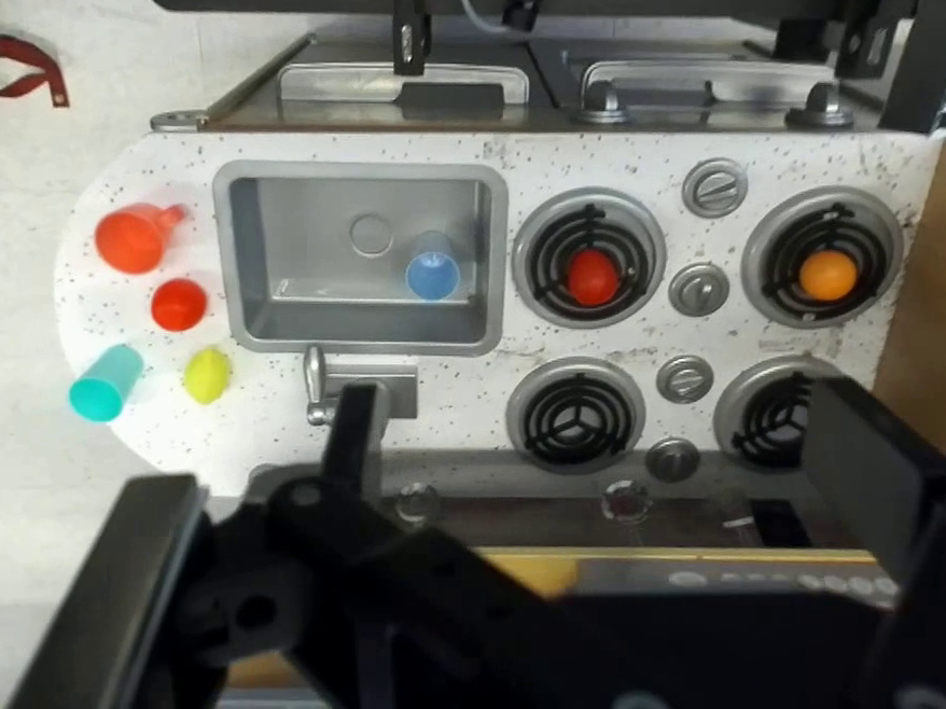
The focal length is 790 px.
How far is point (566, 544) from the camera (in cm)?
69.5
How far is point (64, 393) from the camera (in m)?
1.42
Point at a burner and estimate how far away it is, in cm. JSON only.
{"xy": [554, 247], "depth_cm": 67.8}
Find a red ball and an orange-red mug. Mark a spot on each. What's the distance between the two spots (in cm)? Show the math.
Red ball: pixel (592, 278), depth ≈ 66.7 cm
Orange-red mug: pixel (128, 240), depth ≈ 64.6 cm
Offset across the image ≈ 38.3 cm
Depth offset = 66.7 - 64.6 = 2.1 cm
Straight-line distance = sqrt(offset across the image^2 + depth offset^2) = sqrt(38.3^2 + 2.1^2) = 38.4 cm
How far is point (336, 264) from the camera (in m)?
0.76
